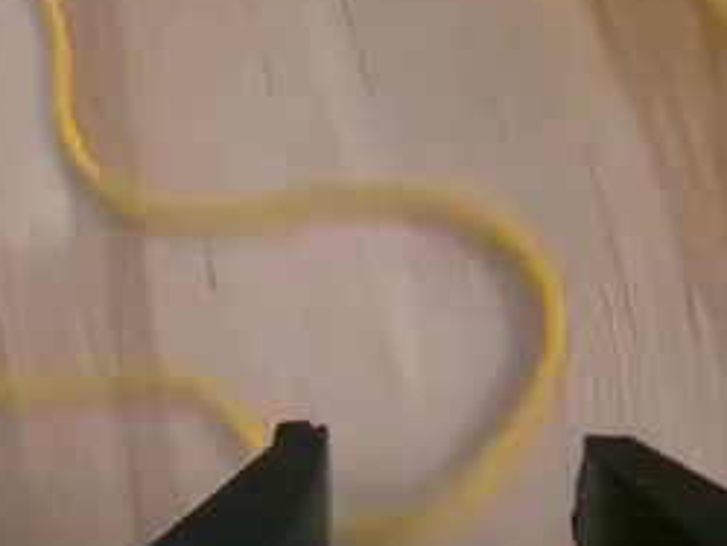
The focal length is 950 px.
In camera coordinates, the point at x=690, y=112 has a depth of 5.6 inches.
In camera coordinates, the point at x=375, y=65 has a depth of 6.0 inches.
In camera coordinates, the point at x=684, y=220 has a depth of 5.4 inches.
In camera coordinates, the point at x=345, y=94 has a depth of 6.0 inches.
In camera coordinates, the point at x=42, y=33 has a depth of 6.5 inches.
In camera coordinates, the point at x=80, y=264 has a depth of 5.9 inches.
